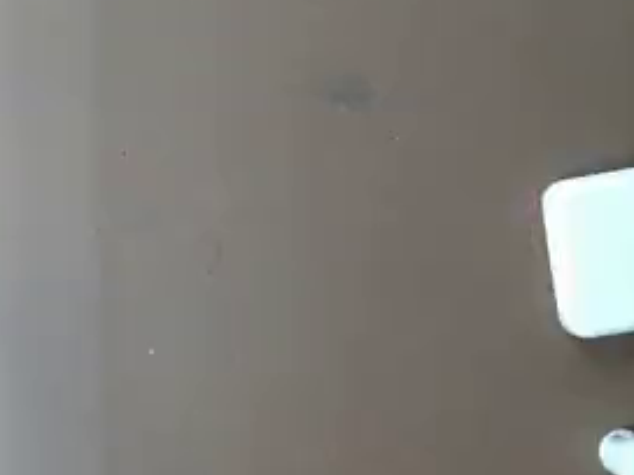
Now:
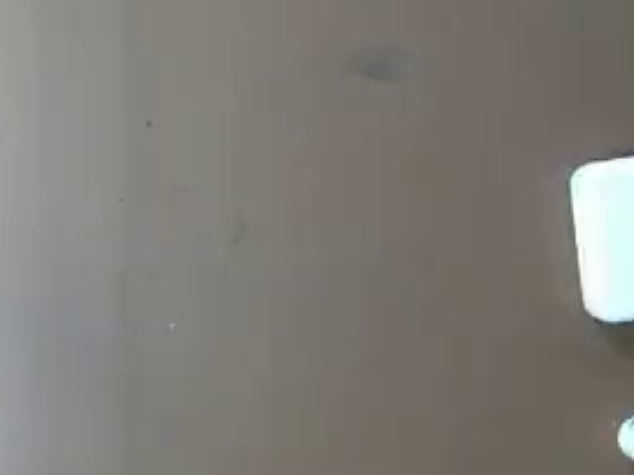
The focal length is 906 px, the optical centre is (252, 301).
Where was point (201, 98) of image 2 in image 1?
[174, 126]
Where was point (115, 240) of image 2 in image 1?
[93, 268]
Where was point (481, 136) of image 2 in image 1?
[452, 156]
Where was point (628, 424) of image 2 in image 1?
[608, 439]
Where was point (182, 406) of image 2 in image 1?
[164, 431]
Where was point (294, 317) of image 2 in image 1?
[272, 340]
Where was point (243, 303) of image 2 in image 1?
[221, 328]
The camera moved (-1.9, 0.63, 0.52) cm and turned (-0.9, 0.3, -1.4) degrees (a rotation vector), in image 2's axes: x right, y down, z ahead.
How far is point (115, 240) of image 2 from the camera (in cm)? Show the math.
In image 1: (93, 268)
Lens distortion: small
With the camera's turn undone = (93, 268) rotated by (0.9, -0.3, 1.4) degrees = (89, 250)
Parallax in x = 89 - 115 = -26 px
Pixels from centre = 89 - 252 = -163 px
Depth = (focal length * move right - pixels from centre * move ahead) / parallax = (906 * (-1.9) - (-163) * 0.52) / (-26) = (-1721.4 - (-84.76)) / (-26) = -1636.64 / (-26) = 62.9 cm
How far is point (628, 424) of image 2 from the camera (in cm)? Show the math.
In image 1: (608, 439)
Lens distortion: small
With the camera's turn undone = (608, 439) rotated by (0.9, -0.3, 1.4) degrees = (598, 433)
Parallax in x = 598 - 628 = -30 px
Pixels from centre = 598 - 252 = 346 px
Depth = (focal length * move right - pixels from centre * move ahead) / parallax = (906 * (-1.9) - 346 * 0.52) / (-30) = (-1721.4 - 179.92) / (-30) = -1901.32 / (-30) = 63.4 cm
